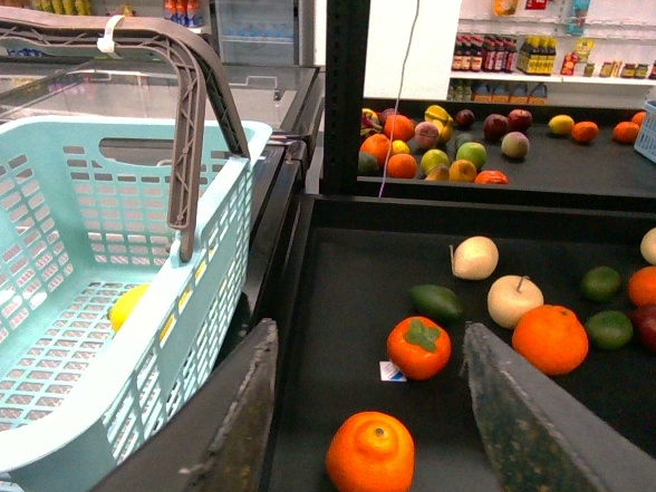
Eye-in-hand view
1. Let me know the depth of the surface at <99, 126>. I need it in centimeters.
46.5
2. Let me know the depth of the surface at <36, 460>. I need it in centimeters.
14.8
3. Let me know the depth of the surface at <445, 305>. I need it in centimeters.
69.6
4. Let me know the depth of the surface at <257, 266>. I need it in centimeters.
57.4
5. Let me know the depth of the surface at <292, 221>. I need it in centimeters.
77.7
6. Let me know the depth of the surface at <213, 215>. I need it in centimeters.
27.5
